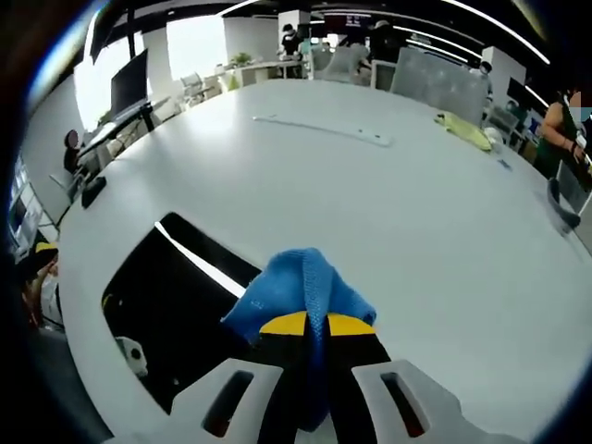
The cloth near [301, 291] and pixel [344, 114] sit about 0.421 m from each other.
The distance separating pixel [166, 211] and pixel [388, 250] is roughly 0.264 m.
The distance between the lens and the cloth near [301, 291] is 0.122 m.
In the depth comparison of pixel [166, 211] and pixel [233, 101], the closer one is pixel [166, 211].
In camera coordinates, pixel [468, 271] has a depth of 0.148 m.
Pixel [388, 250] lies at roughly 0.169 m from the camera.
